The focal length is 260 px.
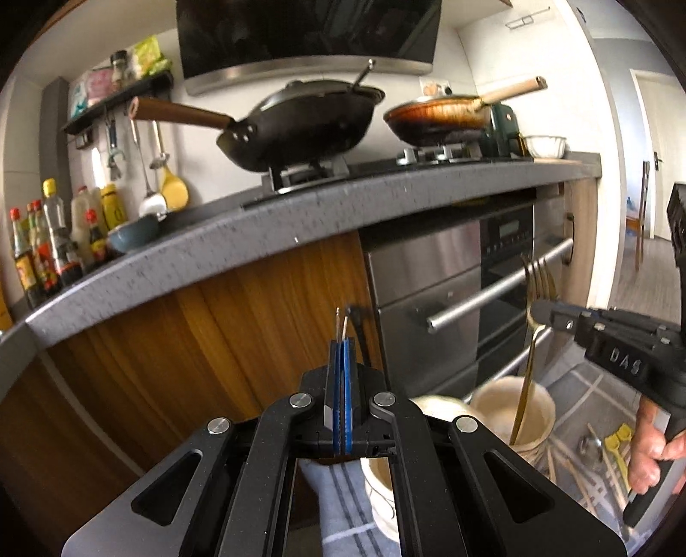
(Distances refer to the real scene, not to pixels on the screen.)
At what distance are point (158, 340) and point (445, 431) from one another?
0.959 ft

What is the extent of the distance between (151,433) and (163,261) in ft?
0.89

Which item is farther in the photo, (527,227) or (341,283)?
(527,227)

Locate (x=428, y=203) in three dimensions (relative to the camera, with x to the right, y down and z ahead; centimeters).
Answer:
(9.8, -9.2, 28.5)

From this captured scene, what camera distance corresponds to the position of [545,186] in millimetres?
510

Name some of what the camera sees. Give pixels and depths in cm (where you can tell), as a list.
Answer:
- fork [338, 325]
- cream holder [511, 404]: 18.2 cm
- black wok [300, 124]: 38.3 cm
- frying pan [442, 116]: 50.0 cm

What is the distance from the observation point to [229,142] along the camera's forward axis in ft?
1.34

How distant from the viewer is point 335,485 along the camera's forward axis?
24.1cm

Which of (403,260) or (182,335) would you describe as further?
(403,260)

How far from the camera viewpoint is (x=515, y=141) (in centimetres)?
78.1

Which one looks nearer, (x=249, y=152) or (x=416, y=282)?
(x=416, y=282)

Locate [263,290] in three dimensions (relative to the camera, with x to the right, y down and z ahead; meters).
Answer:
(-0.084, 0.008, 0.272)

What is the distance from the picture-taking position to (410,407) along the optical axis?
0.07 m

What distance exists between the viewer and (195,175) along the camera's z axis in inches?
25.63

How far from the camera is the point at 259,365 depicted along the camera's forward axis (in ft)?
0.97

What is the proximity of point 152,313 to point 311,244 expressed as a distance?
0.631 feet

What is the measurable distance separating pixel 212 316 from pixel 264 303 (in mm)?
60

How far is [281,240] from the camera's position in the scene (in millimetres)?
236
